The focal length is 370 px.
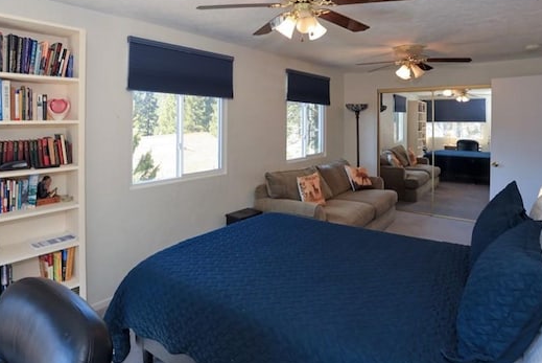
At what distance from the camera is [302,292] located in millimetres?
1879

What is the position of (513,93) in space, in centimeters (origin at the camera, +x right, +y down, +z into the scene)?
(315, -115, 507)

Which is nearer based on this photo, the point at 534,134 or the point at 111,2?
the point at 111,2

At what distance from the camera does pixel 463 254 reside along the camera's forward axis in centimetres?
244

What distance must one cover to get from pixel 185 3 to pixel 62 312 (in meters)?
2.43

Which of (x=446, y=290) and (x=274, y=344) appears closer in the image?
(x=274, y=344)

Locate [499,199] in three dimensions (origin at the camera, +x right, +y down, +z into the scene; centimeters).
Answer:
(136, 10, 234)

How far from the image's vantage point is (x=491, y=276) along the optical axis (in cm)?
143

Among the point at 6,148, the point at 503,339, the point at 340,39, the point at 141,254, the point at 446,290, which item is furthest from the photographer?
the point at 340,39

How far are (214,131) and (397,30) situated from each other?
2.09m

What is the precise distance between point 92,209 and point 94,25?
4.83 feet

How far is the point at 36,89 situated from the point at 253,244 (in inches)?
74.6

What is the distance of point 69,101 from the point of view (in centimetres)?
258

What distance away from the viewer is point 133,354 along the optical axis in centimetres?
241

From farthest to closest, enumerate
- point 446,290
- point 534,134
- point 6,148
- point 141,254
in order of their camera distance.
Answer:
point 534,134 → point 141,254 → point 6,148 → point 446,290

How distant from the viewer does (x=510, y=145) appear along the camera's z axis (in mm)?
5139

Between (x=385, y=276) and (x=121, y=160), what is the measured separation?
90.4 inches

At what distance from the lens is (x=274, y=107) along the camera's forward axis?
4850 millimetres

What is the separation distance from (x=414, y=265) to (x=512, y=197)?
73 centimetres

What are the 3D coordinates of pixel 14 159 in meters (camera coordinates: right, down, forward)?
(-1.67, -0.14, 2.32)

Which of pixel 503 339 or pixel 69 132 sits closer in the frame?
pixel 503 339

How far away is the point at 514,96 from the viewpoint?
5.07 metres

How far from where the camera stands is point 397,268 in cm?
220
